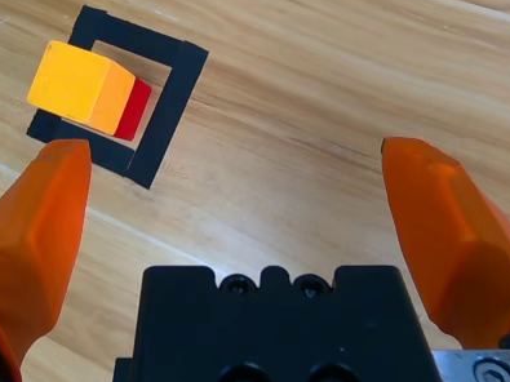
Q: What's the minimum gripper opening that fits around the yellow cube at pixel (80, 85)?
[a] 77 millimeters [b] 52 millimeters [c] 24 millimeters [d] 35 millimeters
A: [b] 52 millimeters
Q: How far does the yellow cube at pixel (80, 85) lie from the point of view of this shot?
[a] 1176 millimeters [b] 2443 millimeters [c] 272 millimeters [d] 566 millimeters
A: [c] 272 millimeters
